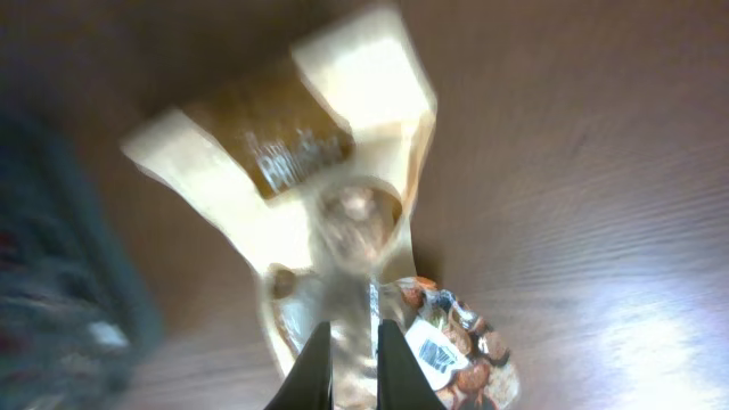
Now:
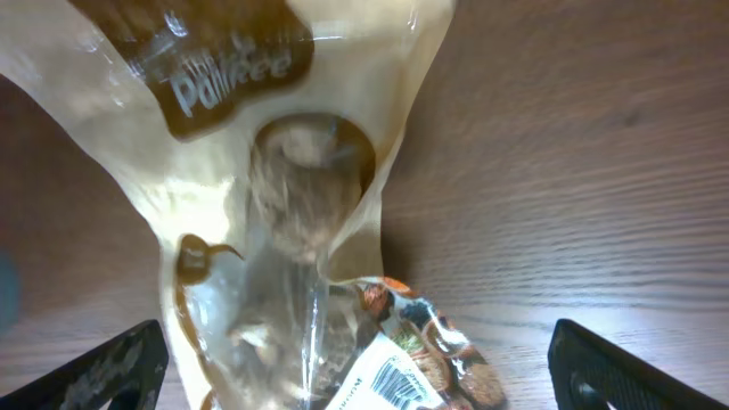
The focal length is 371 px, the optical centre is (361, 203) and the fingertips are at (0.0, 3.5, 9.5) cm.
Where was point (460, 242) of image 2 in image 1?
[473, 245]
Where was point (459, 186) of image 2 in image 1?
[467, 202]
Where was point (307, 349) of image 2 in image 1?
[369, 332]
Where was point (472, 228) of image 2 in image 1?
[480, 233]
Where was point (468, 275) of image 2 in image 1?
[481, 268]
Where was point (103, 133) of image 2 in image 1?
[215, 203]
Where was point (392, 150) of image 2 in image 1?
[412, 194]
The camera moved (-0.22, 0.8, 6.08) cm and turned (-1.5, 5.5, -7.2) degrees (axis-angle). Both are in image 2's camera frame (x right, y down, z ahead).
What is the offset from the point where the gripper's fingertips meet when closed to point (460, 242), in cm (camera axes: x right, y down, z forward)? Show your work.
Same point in image 1: (473, 245)
Lens distortion: small
Corrected for the turn = (473, 245) rotated by (1.5, -5.5, 7.2) degrees = (430, 245)
Shift in x = 430 - 460 = -30 px
Pixels from centre = 430 - 361 = 69 px
Depth = (focal length · move right - pixels from centre · move ahead) / shift = (371 · (-0.22) - 69 · 6.08) / (-30) = (-81.62 - 419.52) / (-30) = -501.14 / (-30) = 16.7 cm
Right of the camera = (x - centre x) · depth / focal length = (460 - 361) · 16.7 / 371 = 4.5 cm
Down from the camera = (y - centre y) · depth / focal length = (242 - 203) · 16.7 / 371 = 1.8 cm
Offset = (right, down, depth) - fingertips = (4.5, 1.8, 16.7) - (0.0, 3.5, 9.5) = (4.5, -1.7, 7.2) cm
Is that point where the fingertips would close? no
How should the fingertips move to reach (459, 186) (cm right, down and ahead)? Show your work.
Same point in image 1: (467, 202)
Lens distortion: small
Corrected for the turn = (467, 202) rotated by (1.5, -5.5, 7.2) degrees = (429, 203)
Shift in x = 429 - 459 = -30 px
Pixels from centre = 429 - 361 = 68 px
Depth = (focal length · move right - pixels from centre · move ahead) / shift = (371 · (-0.22) - 68 · 6.08) / (-30) = (-81.62 - 413.44) / (-30) = -495.06 / (-30) = 16.5 cm
Right of the camera = (x - centre x) · depth / focal length = (459 - 361) · 16.5 / 371 = 4.4 cm
Down from the camera = (y - centre y) · depth / focal length = (186 - 203) · 16.5 / 371 = -0.8 cm
Offset = (right, down, depth) - fingertips = (4.4, -0.8, 16.5) - (0.0, 3.5, 9.5) = (4.4, -4.3, 7.0) cm
Is that point where the fingertips would close? no
